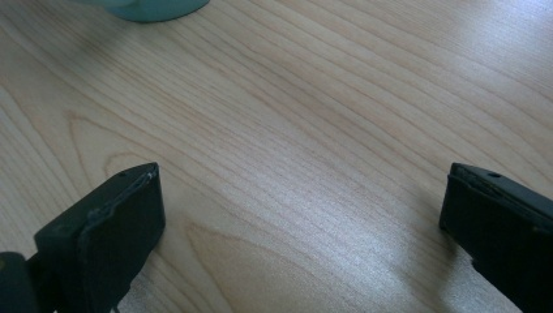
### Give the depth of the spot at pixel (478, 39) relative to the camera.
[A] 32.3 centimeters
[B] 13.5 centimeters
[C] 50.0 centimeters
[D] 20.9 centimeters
[B]

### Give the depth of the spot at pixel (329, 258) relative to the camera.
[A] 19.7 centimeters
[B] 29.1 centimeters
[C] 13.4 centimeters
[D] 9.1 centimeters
[D]

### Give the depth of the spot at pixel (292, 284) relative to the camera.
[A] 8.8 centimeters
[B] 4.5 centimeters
[A]

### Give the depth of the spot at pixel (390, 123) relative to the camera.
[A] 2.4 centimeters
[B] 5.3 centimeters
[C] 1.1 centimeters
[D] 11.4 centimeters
[D]

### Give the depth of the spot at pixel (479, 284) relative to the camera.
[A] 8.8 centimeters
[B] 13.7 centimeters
[A]

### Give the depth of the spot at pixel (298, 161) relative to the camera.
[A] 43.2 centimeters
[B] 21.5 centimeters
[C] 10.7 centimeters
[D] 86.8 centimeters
[C]

